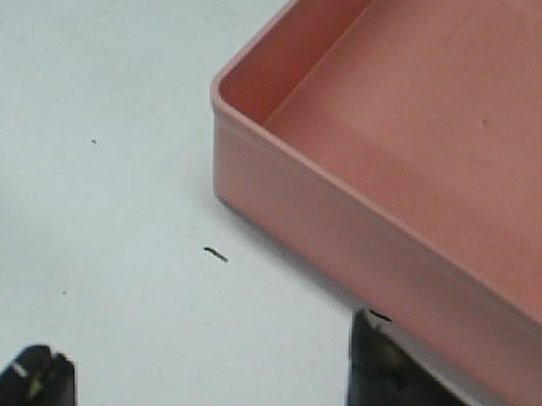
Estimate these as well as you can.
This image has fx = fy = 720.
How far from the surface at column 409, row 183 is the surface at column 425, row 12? approximately 137 mm
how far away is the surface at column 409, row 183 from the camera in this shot approximately 447 mm
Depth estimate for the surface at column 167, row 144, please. approximately 435 mm
